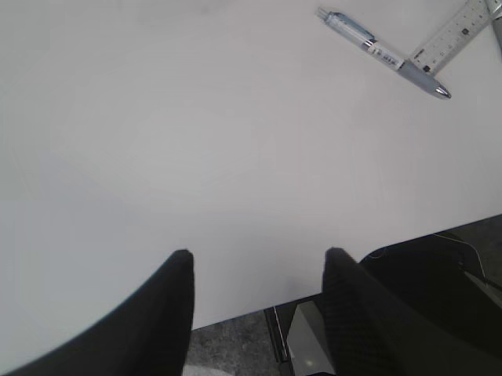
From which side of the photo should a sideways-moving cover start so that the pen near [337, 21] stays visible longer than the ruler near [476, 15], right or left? right
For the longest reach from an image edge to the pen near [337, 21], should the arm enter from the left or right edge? left
